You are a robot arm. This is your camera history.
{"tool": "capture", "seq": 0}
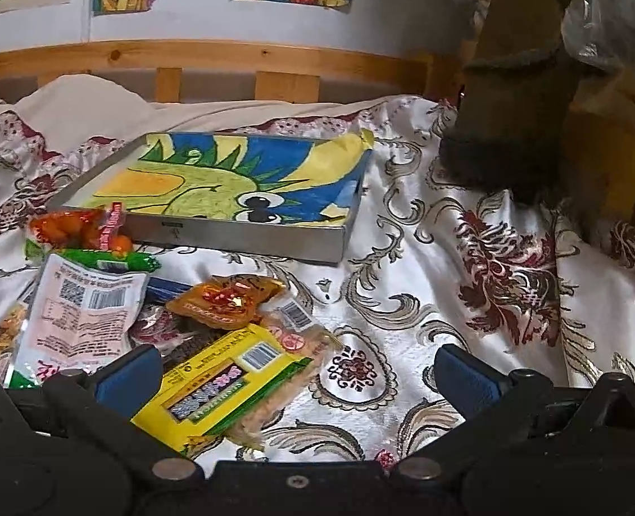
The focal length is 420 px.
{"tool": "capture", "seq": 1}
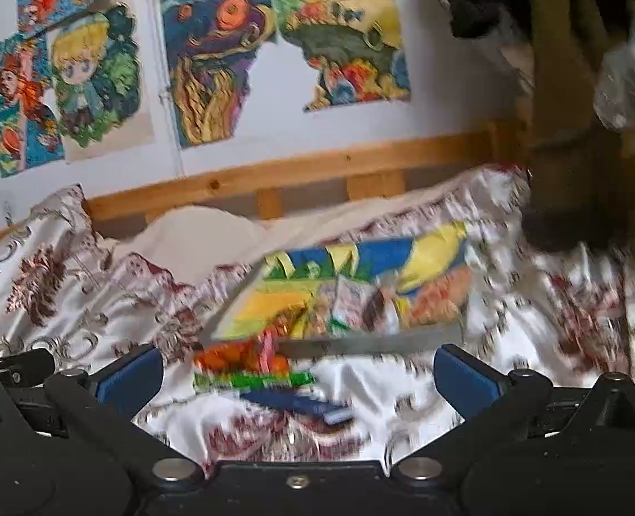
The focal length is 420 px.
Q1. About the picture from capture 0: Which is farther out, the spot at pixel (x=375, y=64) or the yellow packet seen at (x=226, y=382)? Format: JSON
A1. {"value": "spot at pixel (x=375, y=64)"}

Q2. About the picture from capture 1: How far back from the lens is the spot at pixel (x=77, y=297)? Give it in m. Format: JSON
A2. {"value_m": 0.674}

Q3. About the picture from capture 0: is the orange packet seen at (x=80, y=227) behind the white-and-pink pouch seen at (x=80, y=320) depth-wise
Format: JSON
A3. {"value": true}

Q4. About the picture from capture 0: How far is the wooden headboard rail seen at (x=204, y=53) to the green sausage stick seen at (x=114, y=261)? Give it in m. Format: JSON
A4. {"value_m": 0.496}

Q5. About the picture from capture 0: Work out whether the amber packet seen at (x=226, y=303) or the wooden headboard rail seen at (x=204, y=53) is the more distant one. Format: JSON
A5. {"value": "wooden headboard rail"}

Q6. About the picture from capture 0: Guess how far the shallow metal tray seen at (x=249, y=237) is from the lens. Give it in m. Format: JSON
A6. {"value_m": 0.381}

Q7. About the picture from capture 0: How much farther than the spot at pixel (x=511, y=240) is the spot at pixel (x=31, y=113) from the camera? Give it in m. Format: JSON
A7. {"value_m": 0.197}

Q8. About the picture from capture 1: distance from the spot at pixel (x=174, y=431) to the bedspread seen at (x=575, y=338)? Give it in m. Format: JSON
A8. {"value_m": 0.431}

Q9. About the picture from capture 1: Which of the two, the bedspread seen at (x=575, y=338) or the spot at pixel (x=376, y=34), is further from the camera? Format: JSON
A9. {"value": "spot at pixel (x=376, y=34)"}

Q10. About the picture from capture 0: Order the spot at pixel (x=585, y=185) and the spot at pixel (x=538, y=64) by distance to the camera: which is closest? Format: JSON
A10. {"value": "spot at pixel (x=538, y=64)"}

